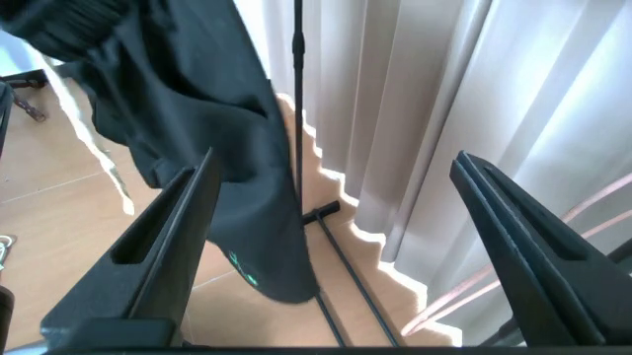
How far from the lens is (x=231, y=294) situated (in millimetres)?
1241

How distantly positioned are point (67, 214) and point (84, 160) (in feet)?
1.198

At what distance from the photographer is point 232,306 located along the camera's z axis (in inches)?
47.63

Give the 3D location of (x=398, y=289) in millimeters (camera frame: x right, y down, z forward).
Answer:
(344, 449, 1286)

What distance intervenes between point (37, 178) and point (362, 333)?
67.08 inches

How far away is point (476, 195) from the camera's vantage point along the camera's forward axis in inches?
5.99

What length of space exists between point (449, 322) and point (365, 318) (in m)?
0.300

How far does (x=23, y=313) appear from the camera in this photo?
1.123 metres

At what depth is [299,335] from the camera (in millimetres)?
1139

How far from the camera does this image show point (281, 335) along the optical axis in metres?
1.138

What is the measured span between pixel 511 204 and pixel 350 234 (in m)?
1.347

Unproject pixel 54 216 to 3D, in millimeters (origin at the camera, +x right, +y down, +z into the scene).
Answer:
(-1169, 166, 1404)

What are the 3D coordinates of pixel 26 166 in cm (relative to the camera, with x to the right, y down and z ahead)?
(-148.6, -7.0, 160.4)

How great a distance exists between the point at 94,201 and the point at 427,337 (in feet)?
5.103

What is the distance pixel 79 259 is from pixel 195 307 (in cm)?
53.3

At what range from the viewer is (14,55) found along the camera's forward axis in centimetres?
199.3

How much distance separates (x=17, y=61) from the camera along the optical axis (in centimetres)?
202.0

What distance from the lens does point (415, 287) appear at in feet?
4.173
